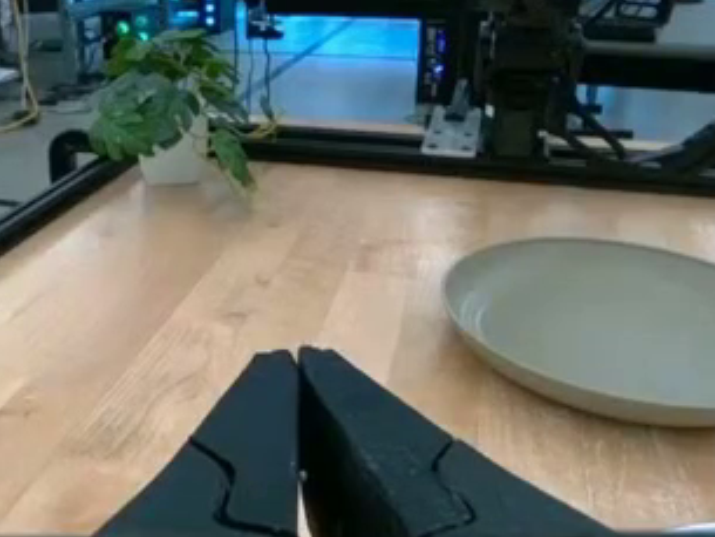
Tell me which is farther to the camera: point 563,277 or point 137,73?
point 137,73

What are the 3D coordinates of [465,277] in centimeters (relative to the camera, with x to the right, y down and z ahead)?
(6.7, 0.6, 51.9)

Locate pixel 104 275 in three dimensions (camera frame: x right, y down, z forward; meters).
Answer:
(-0.189, 0.006, 0.544)

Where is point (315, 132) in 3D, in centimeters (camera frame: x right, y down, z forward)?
(-4.9, -15.0, 84.0)

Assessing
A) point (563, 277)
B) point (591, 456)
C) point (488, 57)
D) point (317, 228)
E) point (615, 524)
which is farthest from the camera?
point (488, 57)

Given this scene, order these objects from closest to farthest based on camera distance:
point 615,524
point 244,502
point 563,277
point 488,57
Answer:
1. point 244,502
2. point 615,524
3. point 563,277
4. point 488,57

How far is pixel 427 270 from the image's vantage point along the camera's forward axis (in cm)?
57.5

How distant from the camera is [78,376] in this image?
42.4 cm

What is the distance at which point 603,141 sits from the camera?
793 millimetres

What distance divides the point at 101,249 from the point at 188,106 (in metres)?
0.159

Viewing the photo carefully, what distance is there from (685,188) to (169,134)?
469mm

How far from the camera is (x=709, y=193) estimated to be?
2.455ft

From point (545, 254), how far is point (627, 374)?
123 mm

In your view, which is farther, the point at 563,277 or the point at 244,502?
the point at 563,277

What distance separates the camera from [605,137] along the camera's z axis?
78.0 cm

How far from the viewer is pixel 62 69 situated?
4.235 metres

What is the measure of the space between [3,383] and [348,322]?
216 millimetres

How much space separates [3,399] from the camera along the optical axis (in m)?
0.400

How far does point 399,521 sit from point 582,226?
24.67 inches

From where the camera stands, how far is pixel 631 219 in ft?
2.245

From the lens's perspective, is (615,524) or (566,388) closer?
(615,524)

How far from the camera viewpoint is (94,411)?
1.305 ft

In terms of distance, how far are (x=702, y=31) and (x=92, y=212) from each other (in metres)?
0.981
